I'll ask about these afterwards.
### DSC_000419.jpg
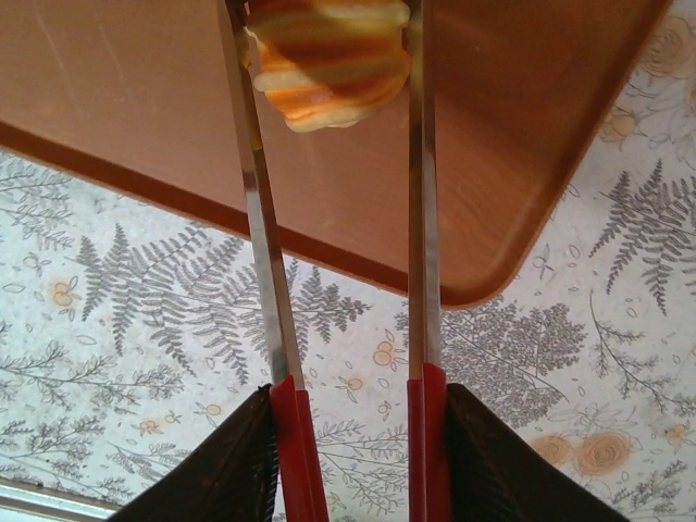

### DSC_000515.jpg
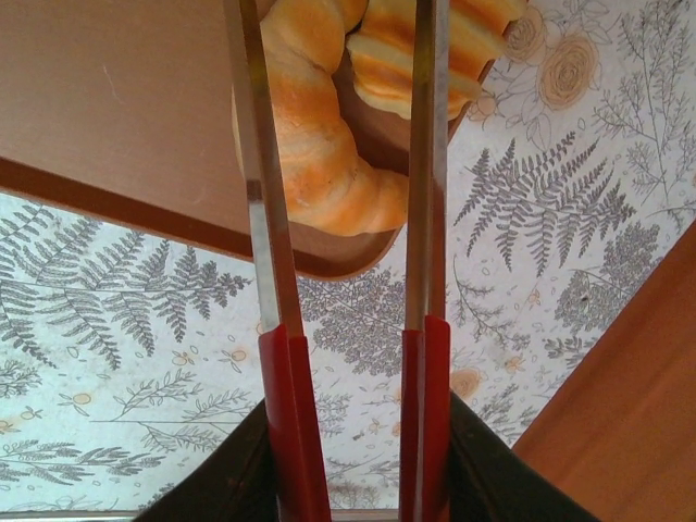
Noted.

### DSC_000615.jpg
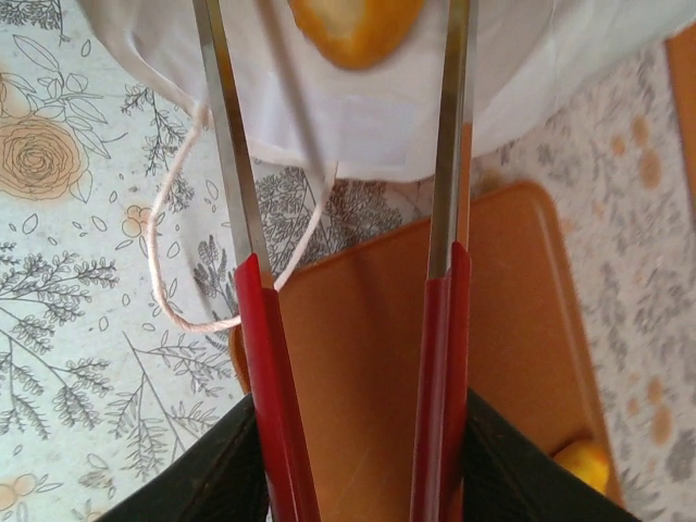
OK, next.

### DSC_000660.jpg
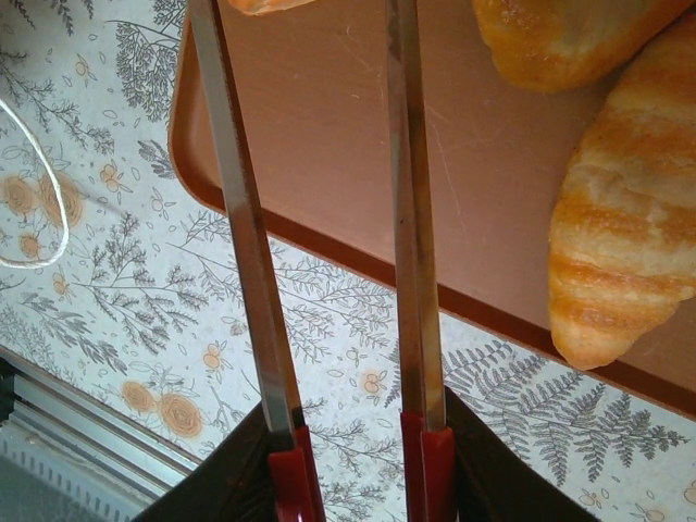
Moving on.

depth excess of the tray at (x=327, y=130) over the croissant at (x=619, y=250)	2.6 inches
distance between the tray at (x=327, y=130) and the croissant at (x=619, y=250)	5.7 inches
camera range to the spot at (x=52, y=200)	11.8 inches
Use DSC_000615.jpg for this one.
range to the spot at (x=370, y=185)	10.8 inches
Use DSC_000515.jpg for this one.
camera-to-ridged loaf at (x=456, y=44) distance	6.6 inches
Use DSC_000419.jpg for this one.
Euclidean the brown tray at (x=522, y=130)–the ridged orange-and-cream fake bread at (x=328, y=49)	4.6 inches
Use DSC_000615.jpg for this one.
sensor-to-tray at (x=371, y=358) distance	10.7 inches
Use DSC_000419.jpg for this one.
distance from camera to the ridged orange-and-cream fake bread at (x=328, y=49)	5.4 inches
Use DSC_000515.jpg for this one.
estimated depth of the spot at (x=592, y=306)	13.9 inches
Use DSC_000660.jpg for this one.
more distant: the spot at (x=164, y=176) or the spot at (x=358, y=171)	the spot at (x=164, y=176)
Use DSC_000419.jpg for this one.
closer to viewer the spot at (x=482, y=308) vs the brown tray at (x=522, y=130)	the brown tray at (x=522, y=130)
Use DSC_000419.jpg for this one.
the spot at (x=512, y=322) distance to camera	9.8 inches
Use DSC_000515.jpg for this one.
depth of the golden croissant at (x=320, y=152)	6.7 inches
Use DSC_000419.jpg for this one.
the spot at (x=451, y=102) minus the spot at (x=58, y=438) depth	-2.2 inches
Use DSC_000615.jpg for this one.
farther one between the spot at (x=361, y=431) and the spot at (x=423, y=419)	the spot at (x=361, y=431)
